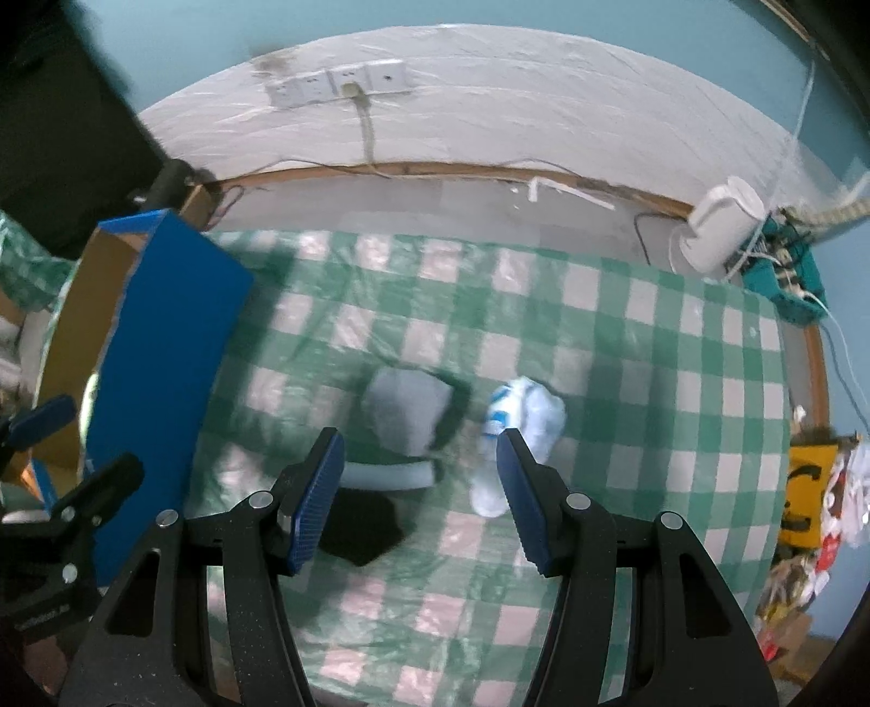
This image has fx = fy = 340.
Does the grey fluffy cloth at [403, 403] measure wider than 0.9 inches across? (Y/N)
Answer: Y
